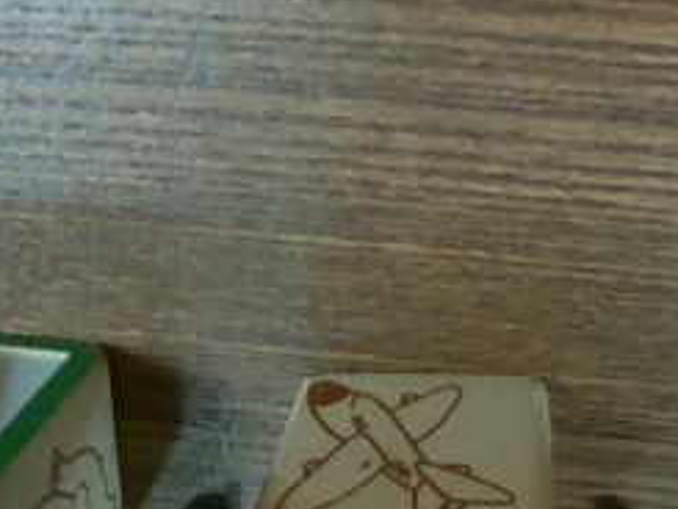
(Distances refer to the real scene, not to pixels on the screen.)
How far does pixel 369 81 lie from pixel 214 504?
1.82 inches

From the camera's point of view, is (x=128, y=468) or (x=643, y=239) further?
(x=128, y=468)

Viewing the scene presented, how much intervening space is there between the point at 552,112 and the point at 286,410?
0.164 ft

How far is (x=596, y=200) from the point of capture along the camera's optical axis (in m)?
0.097

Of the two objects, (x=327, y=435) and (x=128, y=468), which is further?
(x=128, y=468)

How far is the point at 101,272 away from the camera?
112 mm

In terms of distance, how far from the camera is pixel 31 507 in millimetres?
99

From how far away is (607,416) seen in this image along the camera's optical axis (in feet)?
0.352

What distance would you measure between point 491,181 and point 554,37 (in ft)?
0.056

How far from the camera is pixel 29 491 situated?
0.099m

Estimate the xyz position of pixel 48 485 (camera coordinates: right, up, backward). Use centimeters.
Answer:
(-3.2, -2.5, -10.3)

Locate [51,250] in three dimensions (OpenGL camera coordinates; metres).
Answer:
(-0.035, 0.001, -0.112)

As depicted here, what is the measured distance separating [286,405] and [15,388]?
0.032 m

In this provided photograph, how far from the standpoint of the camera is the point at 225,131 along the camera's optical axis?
0.102m

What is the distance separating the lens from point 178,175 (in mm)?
105

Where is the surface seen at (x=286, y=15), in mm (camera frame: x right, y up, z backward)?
(-5, 26, -95)

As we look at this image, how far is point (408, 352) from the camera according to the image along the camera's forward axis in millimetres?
109

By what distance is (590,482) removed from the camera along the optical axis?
0.111 metres

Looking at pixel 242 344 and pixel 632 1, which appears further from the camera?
pixel 242 344

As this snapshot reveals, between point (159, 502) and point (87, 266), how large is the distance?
35 millimetres
